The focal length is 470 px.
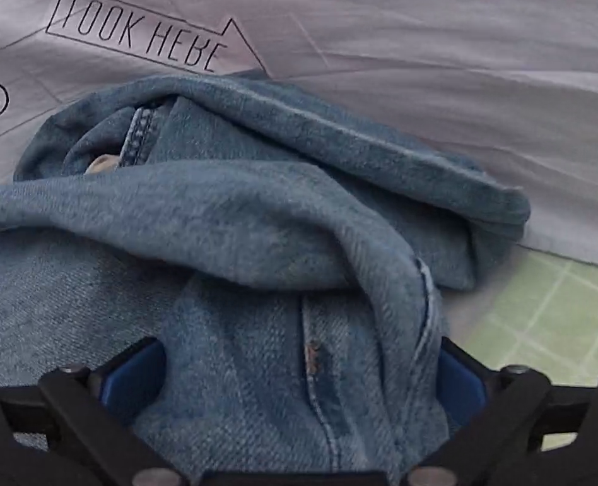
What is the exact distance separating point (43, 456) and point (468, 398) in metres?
0.088

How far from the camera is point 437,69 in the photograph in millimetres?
246

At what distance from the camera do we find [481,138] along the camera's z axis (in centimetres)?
25.8

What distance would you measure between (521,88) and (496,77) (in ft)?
0.051

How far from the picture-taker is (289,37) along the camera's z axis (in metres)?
0.275

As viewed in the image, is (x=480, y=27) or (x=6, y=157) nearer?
(x=480, y=27)

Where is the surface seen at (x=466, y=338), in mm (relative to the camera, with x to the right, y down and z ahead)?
(88, 51, 233)

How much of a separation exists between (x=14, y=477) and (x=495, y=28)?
0.834 ft

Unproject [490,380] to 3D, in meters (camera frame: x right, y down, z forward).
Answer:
(0.042, 0.030, 0.094)

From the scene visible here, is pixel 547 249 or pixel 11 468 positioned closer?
pixel 11 468

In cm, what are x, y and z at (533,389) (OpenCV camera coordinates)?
(4.6, 2.9, 8.0)

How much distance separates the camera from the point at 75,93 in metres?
0.272

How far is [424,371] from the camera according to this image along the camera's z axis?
4.68 inches

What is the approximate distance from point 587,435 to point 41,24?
320 mm

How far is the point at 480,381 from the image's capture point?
96 millimetres

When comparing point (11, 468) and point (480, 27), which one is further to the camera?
point (480, 27)

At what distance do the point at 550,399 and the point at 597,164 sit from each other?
7.63 inches

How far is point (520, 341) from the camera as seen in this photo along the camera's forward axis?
0.715 feet

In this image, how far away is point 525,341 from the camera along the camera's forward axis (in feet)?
0.711

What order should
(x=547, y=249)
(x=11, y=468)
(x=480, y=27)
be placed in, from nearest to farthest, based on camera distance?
1. (x=11, y=468)
2. (x=480, y=27)
3. (x=547, y=249)

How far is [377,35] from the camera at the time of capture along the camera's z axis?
9.80 inches

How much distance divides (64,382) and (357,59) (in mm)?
246

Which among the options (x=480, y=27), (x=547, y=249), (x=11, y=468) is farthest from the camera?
(x=547, y=249)
